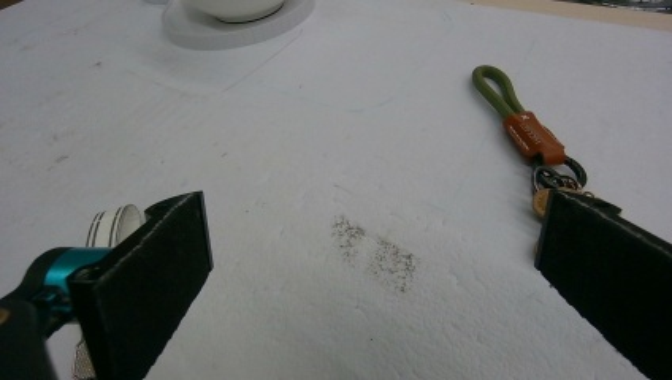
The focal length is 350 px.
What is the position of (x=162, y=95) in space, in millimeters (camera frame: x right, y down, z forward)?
(-149, -80, 294)

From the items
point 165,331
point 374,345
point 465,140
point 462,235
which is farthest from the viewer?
point 465,140

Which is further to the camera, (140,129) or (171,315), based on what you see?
(140,129)

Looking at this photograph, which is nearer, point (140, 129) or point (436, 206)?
point (436, 206)

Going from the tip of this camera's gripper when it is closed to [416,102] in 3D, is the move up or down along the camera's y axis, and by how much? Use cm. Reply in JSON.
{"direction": "up", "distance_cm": 7.0}

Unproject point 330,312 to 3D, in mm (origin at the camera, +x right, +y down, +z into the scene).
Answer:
(-3, 57, 158)

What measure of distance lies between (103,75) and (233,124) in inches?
6.93

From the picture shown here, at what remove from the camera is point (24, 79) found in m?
0.342

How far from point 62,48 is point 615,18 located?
0.561m

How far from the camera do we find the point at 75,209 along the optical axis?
0.218m

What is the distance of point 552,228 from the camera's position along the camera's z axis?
0.284 feet

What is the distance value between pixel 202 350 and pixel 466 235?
0.453 feet

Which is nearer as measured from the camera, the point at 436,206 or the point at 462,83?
the point at 436,206

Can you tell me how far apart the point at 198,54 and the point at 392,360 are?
1.052 feet

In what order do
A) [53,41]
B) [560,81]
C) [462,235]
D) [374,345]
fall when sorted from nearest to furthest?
[374,345]
[462,235]
[560,81]
[53,41]

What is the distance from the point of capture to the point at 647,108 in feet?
0.727

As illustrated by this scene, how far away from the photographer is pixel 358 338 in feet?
0.492

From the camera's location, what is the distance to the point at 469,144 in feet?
0.712

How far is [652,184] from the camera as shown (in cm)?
18.4

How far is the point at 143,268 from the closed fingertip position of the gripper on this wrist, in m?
0.066

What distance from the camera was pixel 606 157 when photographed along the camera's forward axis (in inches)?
7.84

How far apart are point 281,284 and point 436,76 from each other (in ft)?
0.646

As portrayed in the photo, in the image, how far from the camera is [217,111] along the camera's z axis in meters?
0.269

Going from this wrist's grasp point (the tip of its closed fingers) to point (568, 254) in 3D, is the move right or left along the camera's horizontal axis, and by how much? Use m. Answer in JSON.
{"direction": "right", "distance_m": 0.047}

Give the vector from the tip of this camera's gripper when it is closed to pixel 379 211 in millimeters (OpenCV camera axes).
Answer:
(15, 6, 79)

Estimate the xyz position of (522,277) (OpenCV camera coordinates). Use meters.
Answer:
(0.087, 0.041, 0.159)

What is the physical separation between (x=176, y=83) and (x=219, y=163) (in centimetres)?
12.4
